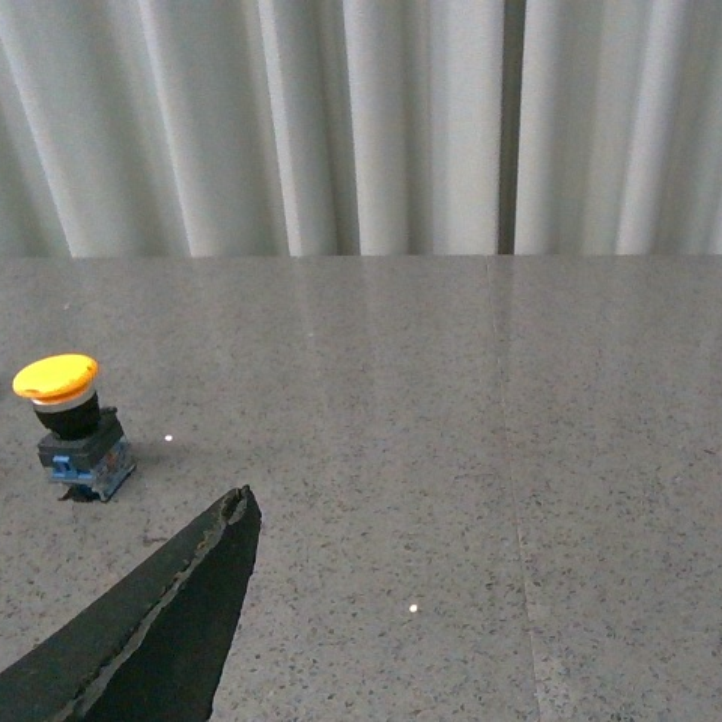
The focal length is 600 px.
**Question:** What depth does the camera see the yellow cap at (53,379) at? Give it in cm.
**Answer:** 30.1 cm

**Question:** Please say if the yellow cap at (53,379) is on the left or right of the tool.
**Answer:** Left

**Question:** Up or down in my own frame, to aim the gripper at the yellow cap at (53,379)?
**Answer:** Down

